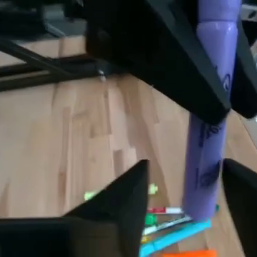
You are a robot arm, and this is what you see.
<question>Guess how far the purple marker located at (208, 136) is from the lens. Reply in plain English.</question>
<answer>Its depth is about 0.094 meters.</answer>
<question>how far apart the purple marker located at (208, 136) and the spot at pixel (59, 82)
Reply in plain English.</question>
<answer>~0.562 meters</answer>
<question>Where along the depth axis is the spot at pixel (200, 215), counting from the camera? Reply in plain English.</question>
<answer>I'd say 0.105 meters.</answer>
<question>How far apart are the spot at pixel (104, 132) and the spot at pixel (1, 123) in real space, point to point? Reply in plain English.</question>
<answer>It comes to 0.235 meters.</answer>
